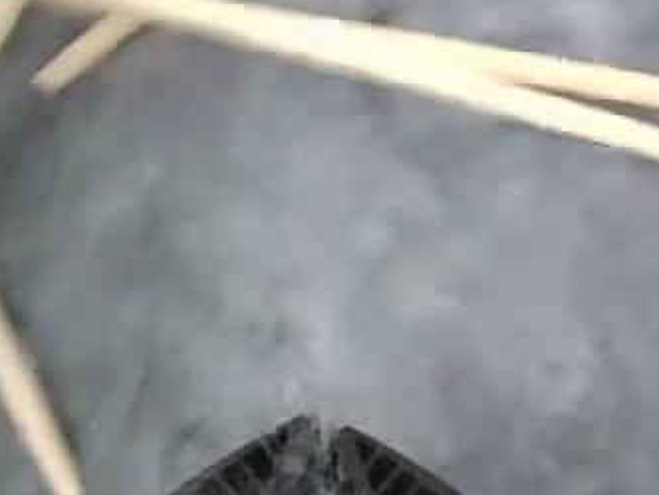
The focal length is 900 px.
What's the distance from my viewpoint to the spot at x=88, y=235?
Around 17.3 centimeters

How much distance separates the camera from the spot at x=195, y=432?
Around 17.0 centimeters

So how far is the spot at x=88, y=235 from the spot at x=324, y=191?
Around 4.5 centimeters

Between the spot at x=580, y=122 and the spot at x=292, y=346, how far is it?
Around 7.0 centimeters

